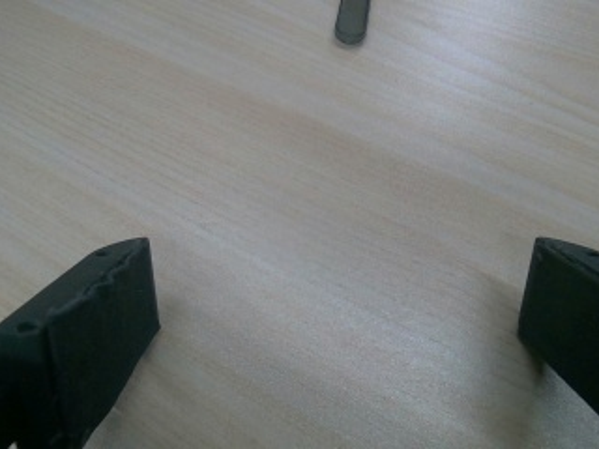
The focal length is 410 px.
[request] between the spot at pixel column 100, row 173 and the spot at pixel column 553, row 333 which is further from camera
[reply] the spot at pixel column 100, row 173
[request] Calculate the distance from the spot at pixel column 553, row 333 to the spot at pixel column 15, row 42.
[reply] 0.190 m
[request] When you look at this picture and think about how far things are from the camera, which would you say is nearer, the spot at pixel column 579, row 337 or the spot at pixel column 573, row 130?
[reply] the spot at pixel column 579, row 337
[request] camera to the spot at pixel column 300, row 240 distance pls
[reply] 0.111 m
